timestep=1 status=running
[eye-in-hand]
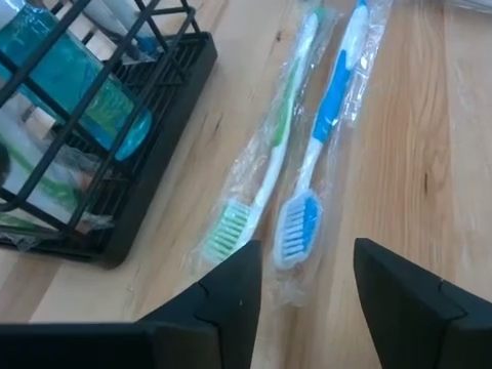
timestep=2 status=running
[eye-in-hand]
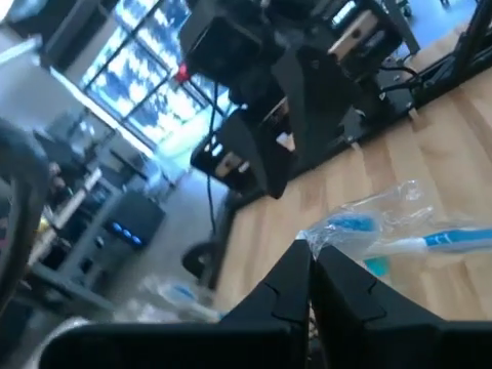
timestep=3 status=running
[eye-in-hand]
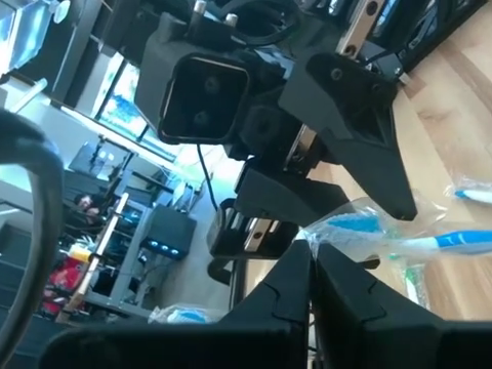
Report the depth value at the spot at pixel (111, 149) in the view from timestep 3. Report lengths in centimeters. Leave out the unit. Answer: 449.4
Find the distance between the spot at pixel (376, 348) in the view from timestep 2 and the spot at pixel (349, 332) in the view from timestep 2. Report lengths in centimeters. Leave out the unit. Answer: 1.2
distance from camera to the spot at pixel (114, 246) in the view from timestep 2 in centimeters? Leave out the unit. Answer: 370.4
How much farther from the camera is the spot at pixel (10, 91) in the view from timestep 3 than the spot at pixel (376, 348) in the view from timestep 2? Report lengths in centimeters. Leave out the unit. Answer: 443.3
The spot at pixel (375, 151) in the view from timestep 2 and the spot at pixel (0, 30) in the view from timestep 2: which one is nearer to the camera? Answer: spot at pixel (375, 151) in the view from timestep 2
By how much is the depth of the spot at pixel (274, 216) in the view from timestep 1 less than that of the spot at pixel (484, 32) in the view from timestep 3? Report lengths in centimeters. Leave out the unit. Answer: 23.9
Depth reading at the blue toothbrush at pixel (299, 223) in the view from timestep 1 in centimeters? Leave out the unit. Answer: 13.4
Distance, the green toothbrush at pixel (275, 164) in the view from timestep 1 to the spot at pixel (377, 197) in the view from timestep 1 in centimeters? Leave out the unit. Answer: 4.9
